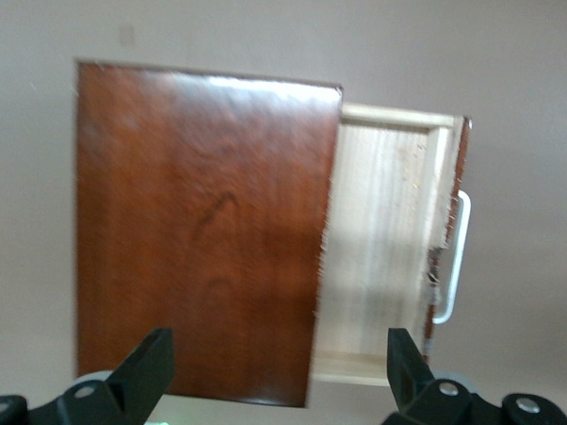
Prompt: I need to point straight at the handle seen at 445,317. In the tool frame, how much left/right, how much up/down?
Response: It's 18.3 centimetres right and 10.3 centimetres down.

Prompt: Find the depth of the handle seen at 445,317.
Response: 44.7 centimetres from the camera.

